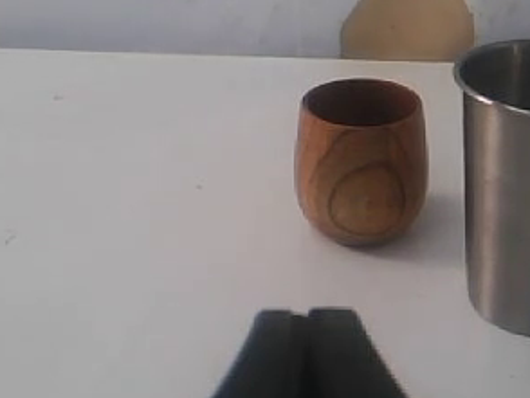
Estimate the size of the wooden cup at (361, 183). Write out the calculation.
Real size ~ 9.4 cm
Opposite edges: (361, 80), (361, 245)
Size in the image = 245 - 80 = 165 px
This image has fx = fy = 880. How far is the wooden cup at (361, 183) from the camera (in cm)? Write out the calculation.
Depth = focal length * real size / size in the image = 880 * 9.4 / 165 = 50.1 cm
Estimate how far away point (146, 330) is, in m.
0.433
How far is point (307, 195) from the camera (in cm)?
48.5
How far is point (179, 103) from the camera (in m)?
0.687
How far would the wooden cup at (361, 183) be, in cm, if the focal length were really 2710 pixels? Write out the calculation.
Depth = focal length * real size / size in the image = 2710 * 9.4 / 165 = 154.4 cm
